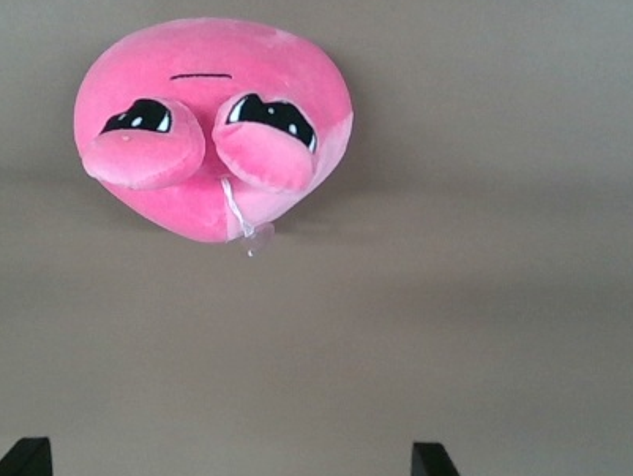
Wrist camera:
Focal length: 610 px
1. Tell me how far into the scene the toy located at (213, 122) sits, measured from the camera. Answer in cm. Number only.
33.4
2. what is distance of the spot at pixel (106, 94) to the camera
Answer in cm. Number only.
36.6
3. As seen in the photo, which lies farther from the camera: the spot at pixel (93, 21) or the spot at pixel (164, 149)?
spot at pixel (93, 21)
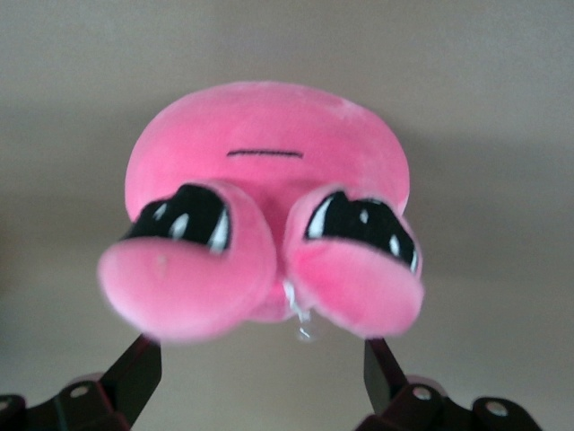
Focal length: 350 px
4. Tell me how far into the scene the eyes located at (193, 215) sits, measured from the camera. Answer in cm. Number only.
13.5
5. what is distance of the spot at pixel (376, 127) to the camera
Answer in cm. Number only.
21.6
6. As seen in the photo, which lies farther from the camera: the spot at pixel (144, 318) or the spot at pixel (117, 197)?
spot at pixel (117, 197)
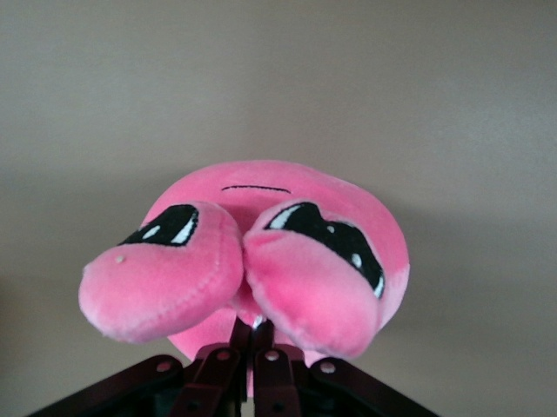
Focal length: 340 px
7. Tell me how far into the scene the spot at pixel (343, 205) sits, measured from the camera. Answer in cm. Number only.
21.0
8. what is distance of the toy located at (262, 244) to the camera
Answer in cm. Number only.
12.5
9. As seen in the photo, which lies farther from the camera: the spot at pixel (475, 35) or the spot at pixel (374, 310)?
spot at pixel (475, 35)
